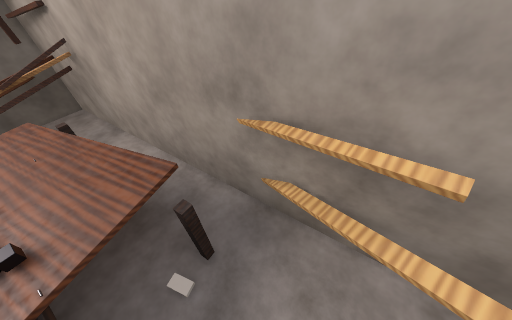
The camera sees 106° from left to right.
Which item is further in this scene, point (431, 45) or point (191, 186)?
point (191, 186)

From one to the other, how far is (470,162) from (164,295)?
4.609ft

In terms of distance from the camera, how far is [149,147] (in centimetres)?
199.7

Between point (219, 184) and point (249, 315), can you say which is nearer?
point (249, 315)

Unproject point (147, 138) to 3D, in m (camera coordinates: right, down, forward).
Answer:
(-1.101, -0.218, 1.980)

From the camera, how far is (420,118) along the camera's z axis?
1.914 feet

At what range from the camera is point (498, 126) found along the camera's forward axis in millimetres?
500

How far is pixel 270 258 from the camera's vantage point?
1.14 meters

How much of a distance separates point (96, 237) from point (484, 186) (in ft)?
4.15

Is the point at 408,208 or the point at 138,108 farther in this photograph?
the point at 138,108

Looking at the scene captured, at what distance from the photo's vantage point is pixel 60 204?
2.581 feet

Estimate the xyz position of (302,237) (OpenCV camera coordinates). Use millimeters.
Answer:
(292, 486, 1224)

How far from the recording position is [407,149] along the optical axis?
0.66 m

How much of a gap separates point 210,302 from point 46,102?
3.10m

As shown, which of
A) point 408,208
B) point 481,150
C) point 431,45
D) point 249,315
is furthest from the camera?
point 249,315

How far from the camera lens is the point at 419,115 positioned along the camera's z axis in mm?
580

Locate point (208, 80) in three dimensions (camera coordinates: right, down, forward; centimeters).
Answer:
(-24.1, -40.4, 99.1)

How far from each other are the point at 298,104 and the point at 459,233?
774 millimetres

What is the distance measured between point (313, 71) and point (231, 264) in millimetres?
1074

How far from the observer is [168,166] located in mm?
917

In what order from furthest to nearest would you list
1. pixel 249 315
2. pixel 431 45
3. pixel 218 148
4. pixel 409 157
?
1. pixel 218 148
2. pixel 249 315
3. pixel 409 157
4. pixel 431 45

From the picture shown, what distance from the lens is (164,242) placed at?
1.25 metres

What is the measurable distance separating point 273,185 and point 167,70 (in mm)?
908
